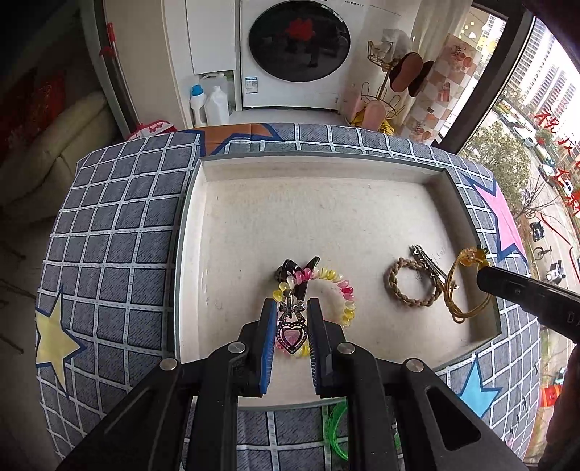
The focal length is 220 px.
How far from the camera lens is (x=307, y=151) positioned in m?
0.203

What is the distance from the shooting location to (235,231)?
19.9cm

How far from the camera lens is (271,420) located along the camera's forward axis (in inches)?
5.35

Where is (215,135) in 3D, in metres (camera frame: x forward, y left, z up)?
(0.249, 0.098, 0.144)

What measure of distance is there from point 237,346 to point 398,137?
33.7 centimetres

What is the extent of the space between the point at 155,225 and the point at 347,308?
198mm

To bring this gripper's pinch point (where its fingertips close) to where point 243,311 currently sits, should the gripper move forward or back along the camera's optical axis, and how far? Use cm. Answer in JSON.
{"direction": "forward", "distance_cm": 3.9}

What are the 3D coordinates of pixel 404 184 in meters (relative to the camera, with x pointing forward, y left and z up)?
(0.244, -0.138, 0.078)

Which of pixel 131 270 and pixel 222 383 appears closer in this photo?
pixel 222 383

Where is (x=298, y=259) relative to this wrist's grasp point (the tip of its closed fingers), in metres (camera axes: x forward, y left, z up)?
(0.061, -0.006, 0.025)

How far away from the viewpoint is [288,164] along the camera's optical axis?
0.214 metres

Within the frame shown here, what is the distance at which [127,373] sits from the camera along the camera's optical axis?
135mm

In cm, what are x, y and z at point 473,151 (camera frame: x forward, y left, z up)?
(82.6, -97.9, 51.7)

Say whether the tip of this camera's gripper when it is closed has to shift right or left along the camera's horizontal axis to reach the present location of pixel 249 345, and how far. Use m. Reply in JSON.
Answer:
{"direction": "left", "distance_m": 0.018}

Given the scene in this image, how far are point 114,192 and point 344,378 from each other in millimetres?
303

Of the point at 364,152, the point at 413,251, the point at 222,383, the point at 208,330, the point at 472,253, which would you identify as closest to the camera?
the point at 222,383

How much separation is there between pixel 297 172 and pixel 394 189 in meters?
0.116

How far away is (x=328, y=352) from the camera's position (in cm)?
7.9

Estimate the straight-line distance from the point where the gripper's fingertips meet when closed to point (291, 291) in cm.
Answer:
2.7

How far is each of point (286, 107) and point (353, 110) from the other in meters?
0.419

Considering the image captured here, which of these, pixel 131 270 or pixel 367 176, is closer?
pixel 131 270

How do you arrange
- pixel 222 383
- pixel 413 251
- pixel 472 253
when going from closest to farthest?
pixel 222 383, pixel 472 253, pixel 413 251

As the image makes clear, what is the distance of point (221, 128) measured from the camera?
0.256 metres

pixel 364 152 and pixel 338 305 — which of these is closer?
pixel 338 305

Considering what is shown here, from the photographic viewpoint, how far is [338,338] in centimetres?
8.9

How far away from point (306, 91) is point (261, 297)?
1.267 metres

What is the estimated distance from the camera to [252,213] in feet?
0.681
